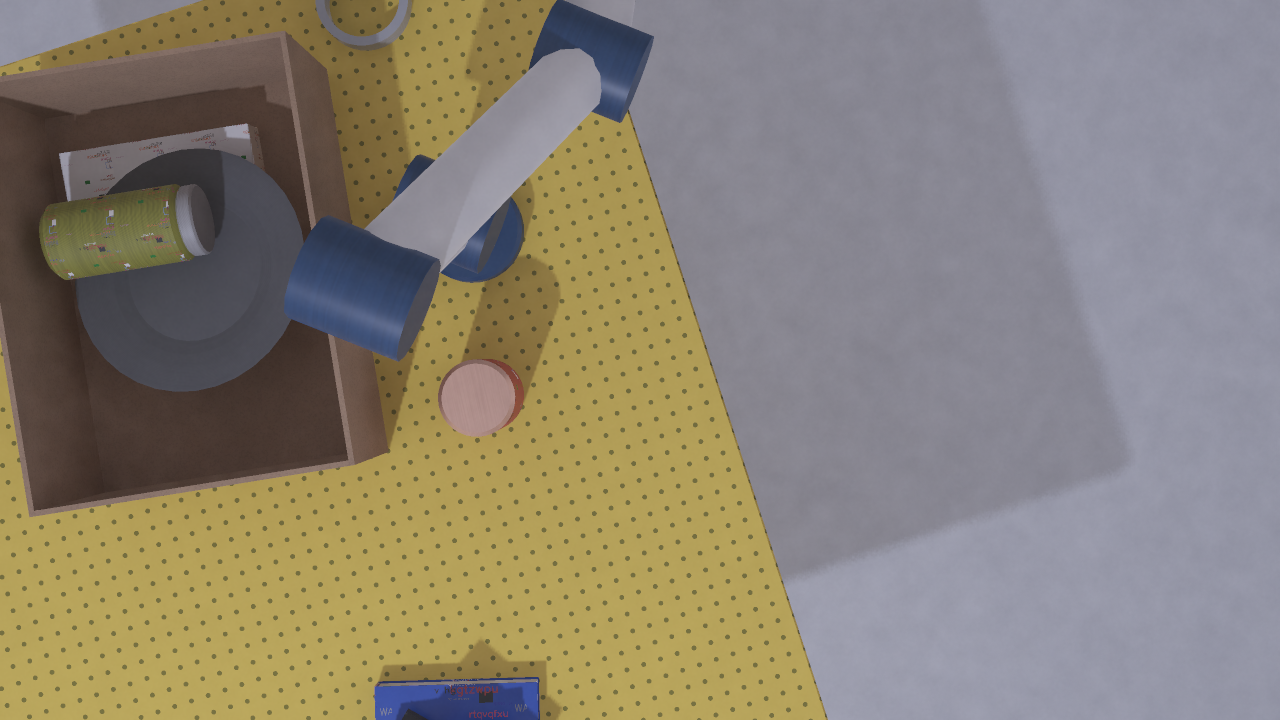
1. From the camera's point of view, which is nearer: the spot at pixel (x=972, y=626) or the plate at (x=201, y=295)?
plate at (x=201, y=295)
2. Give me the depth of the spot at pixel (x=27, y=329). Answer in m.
1.30
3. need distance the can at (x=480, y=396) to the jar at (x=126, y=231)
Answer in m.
0.37
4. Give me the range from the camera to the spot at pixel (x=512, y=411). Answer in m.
1.32
